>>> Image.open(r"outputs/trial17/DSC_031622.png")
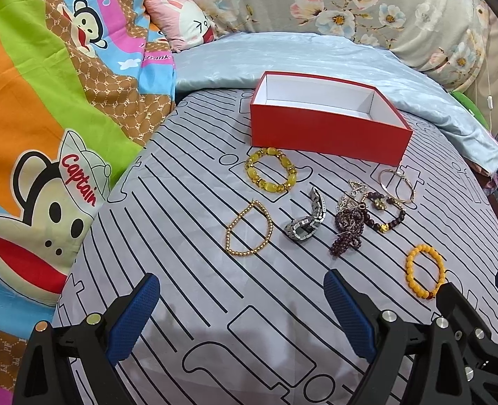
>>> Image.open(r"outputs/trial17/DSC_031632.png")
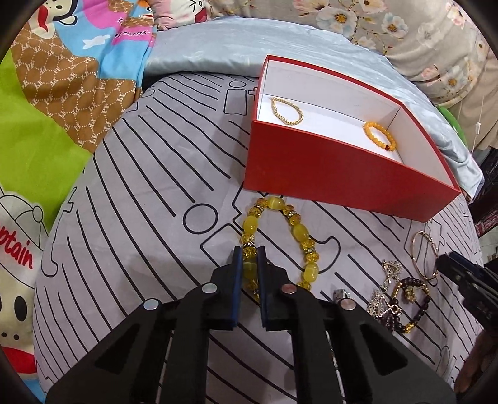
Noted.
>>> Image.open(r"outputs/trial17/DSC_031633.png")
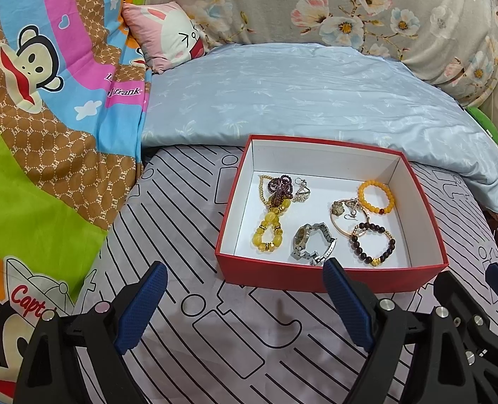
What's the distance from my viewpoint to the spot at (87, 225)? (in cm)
About 28.5 centimetres.
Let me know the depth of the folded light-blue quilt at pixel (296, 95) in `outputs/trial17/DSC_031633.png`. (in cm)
About 44.1 centimetres.
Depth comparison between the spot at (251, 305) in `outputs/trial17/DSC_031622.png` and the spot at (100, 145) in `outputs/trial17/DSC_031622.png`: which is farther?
The spot at (100, 145) in `outputs/trial17/DSC_031622.png`.
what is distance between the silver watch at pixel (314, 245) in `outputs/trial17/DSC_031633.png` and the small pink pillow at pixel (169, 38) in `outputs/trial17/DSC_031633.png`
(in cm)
About 84.9 centimetres.
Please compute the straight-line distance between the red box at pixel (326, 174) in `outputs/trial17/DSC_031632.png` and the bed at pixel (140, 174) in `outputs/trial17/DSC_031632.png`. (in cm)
About 15.3 centimetres.
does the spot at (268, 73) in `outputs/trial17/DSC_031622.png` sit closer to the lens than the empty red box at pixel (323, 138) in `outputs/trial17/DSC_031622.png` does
Nope.
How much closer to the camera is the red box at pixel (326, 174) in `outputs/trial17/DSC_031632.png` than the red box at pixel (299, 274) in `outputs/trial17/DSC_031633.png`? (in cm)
4.4 centimetres.
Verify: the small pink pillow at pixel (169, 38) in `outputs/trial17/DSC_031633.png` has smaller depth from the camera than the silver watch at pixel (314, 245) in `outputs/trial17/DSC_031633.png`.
Nope.
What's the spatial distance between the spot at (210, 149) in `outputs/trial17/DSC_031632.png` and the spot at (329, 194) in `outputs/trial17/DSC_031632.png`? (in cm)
About 11.6 centimetres.
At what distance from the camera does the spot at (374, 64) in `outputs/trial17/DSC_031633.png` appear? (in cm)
About 68.6 centimetres.
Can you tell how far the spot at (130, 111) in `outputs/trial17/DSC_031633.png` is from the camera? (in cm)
About 37.8 centimetres.
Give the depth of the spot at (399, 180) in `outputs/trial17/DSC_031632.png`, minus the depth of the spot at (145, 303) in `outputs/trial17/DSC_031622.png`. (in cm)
2.2 centimetres.
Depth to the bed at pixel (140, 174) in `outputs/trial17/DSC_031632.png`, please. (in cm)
About 15.0 centimetres.
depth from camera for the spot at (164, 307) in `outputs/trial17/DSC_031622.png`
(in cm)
About 16.1 centimetres.
